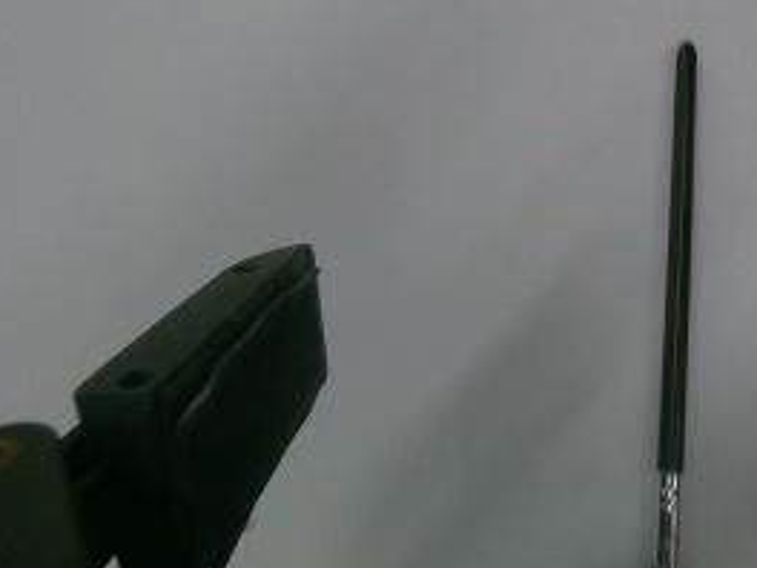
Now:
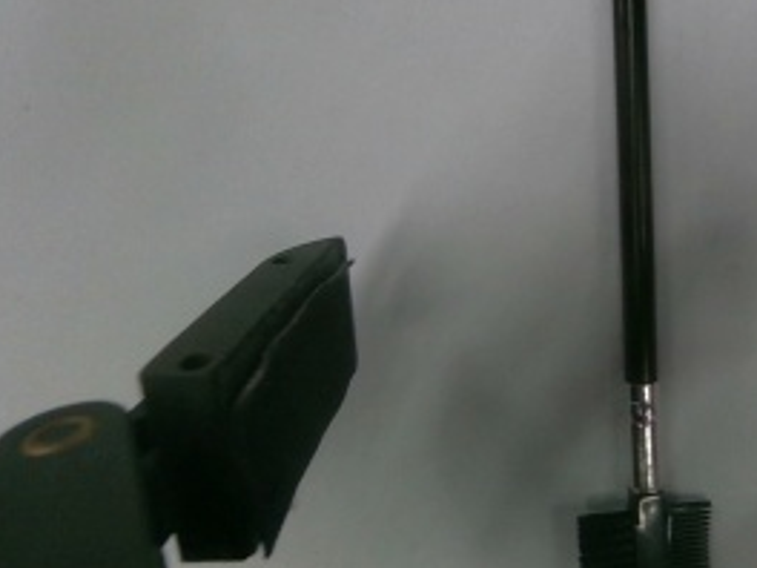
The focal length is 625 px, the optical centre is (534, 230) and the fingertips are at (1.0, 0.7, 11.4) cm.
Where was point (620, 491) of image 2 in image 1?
out of view
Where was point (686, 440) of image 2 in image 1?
[708, 530]
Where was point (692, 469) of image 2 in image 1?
[709, 561]
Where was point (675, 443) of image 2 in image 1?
[696, 535]
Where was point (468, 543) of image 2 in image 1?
out of view
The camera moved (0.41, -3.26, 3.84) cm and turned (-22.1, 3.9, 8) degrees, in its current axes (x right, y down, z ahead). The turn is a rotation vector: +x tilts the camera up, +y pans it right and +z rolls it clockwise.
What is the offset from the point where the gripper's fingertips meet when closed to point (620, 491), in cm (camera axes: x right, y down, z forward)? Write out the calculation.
Match in image 1: out of view, so can't triangulate
Estimated depth ≈ 12.0 cm
Right of the camera = (x − centre x) × depth / focal length = (620 − 534) × 12.0 / 625 = 1.7 cm
Down from the camera = (y − centre y) × depth / focal length = (491 − 230) × 12.0 / 625 = 5.0 cm
Offset = (right, down, depth) − fingertips = (1.7, 5.0, 12.0) − (1.0, 0.7, 11.4) = (0.7, 4.3, 0.6) cm
Between the fingers? no
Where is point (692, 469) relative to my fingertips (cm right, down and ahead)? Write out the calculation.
Match in image 1: (709, 561)
Lens distortion: small
Corrected for the turn = (709, 561) rotated by (22.1, -3.9, -8) degrees = (671, 271)
Disparity in y = 271 − 469 = -198 px
Pixels from centre = 271 − 230 = 41 px
Depth = (focal length × move down − pixels from centre × move ahead) / disparity = (625 × (-3.26) − 41 × 3.84) / (-198) = (-2037.5 − 157.44) / (-198) = -2194.94 / (-198) = 11.1 cm
Right of the camera = (x − centre x) × depth / focal length = (692 − 534) × 11.1 / 625 = 2.8 cm
Down from the camera = (y − centre y) × depth / focal length = (469 − 230) × 11.1 / 625 = 4.2 cm
Offset = (right, down, depth) − fingertips = (2.8, 4.2, 11.1) − (1.0, 0.7, 11.4) = (1.8, 3.5, -0.3) cm
Between the fingers? no
